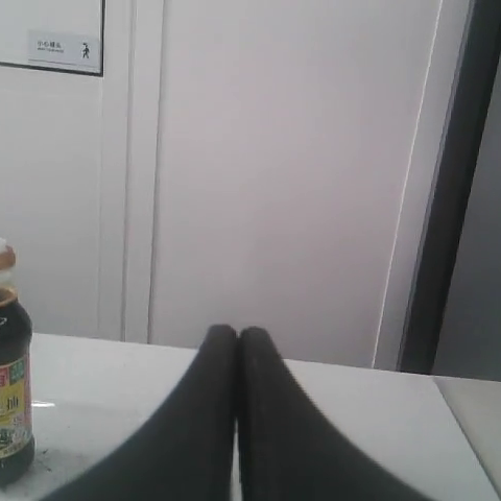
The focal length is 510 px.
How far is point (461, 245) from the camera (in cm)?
107.2
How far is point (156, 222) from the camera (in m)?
1.154
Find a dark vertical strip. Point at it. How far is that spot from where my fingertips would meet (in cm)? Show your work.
Where the fingertips would meet: at (235, 364), depth ≈ 12.0 cm
Dark vertical strip: at (454, 177), depth ≈ 106.7 cm
Ahead = object depth - fingertip depth = 106.7 - 12.0 = 94.7 cm
Right of the fingertips ≈ 44.8 cm
Down from the fingertips ≈ -13.5 cm
Distance = √(ahead² + right² + down²) = √(94.7² + 44.8² + (-13.5)²) = 105.6 cm
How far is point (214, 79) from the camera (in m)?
1.063
